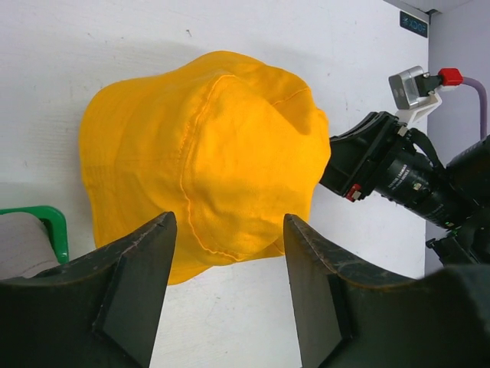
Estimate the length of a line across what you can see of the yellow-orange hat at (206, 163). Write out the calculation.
Actual span ≈ 20.2 cm
Opposite edges: (89, 196), (327, 131)
Apparent span = √((327 − 89)² + (196 − 131)²) = 247 px
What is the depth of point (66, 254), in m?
0.287
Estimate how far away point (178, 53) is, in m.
0.402
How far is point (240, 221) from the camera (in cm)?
18.4
